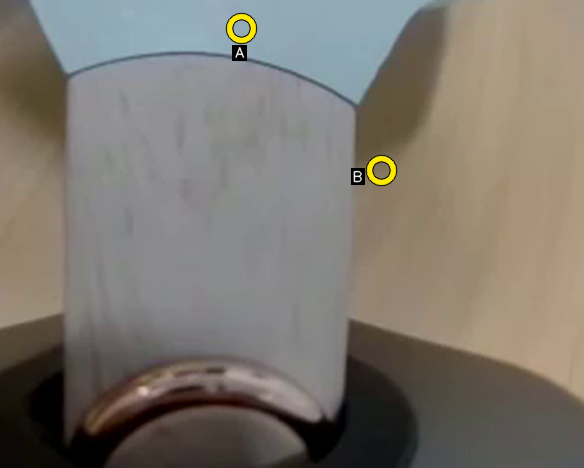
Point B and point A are 14 centimetres apart.
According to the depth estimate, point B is 18 centimetres from the camera.
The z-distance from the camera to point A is 5 centimetres.
